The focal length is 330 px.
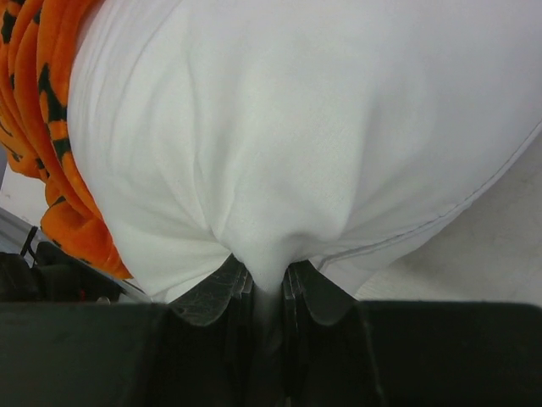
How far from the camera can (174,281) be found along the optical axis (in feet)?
0.471

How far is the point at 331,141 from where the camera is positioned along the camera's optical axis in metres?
0.114

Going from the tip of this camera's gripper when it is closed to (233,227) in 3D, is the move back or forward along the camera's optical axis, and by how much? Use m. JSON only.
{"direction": "back", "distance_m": 0.042}

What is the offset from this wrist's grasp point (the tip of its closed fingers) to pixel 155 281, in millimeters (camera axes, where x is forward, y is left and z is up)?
(1, 48, -17)

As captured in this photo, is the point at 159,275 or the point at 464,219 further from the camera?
the point at 464,219

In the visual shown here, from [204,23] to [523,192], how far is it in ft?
1.085

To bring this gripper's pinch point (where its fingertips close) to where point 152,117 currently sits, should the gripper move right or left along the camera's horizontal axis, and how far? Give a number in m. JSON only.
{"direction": "left", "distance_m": 0.043}

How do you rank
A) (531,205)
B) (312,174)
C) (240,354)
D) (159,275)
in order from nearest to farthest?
1. (240,354)
2. (312,174)
3. (159,275)
4. (531,205)

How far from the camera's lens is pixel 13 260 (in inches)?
17.77

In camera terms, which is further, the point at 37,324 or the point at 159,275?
the point at 159,275

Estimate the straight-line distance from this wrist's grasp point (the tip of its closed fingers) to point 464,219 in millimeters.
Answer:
270

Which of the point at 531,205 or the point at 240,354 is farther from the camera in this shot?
the point at 531,205

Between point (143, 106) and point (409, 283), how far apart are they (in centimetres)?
31.9

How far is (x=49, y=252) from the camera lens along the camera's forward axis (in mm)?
562

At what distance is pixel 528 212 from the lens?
12.28 inches

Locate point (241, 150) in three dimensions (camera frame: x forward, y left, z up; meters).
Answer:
(0.111, 0.009, 0.017)

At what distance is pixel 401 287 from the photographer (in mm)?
353

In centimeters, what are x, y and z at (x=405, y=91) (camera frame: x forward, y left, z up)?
(12.4, -5.1, 4.1)

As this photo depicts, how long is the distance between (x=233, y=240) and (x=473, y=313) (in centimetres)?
8.0

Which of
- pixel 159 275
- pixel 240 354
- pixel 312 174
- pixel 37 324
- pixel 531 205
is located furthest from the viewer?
pixel 531 205

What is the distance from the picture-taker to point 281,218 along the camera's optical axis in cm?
10.7

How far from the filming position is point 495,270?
320 mm

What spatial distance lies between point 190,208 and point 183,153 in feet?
0.065

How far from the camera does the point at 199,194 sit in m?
0.118

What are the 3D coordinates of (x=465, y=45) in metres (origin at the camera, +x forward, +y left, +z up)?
(0.135, -0.080, 0.064)

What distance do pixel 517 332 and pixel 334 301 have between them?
49mm

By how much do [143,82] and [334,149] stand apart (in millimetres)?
82
